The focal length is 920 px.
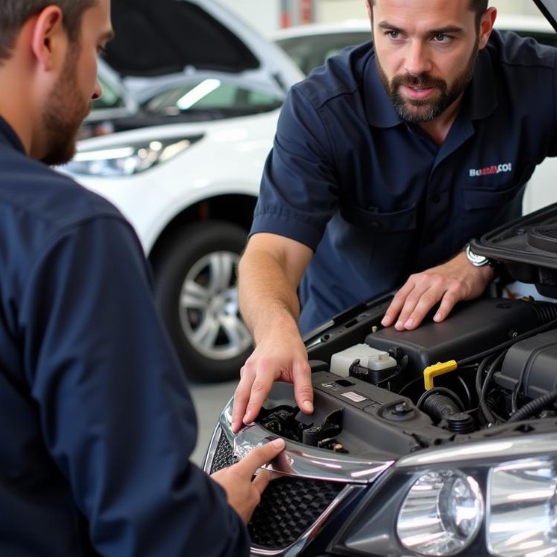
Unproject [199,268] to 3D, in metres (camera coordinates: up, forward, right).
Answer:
(0.04, 3.63, -0.31)

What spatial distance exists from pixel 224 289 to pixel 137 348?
277 centimetres

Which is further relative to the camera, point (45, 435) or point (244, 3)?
point (244, 3)

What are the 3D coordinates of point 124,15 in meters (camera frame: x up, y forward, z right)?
(1.14, 3.94, -0.67)

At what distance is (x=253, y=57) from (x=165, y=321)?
1264 millimetres

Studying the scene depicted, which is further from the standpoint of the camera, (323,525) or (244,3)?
(244,3)

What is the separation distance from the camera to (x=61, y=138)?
3.33 ft

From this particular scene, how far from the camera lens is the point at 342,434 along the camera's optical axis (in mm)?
1350

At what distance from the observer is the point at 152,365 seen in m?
0.92

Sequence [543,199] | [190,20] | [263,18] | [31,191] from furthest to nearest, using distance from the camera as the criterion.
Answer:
[263,18], [190,20], [543,199], [31,191]

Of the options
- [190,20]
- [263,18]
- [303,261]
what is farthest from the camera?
[263,18]

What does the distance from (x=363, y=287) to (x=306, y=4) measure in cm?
601

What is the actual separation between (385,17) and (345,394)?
765 millimetres

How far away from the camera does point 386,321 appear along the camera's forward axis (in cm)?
168

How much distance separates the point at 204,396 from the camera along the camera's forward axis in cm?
358

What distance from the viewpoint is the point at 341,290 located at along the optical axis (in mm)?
2181

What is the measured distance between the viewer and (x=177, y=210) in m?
3.54

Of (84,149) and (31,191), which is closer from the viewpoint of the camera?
(31,191)

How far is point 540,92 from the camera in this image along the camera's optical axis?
6.64 feet

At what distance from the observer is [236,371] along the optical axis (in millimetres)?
3750

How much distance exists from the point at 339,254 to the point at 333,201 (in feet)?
0.78

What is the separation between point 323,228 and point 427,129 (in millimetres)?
329

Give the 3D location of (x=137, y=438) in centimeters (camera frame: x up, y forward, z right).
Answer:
(-16, 91, -14)
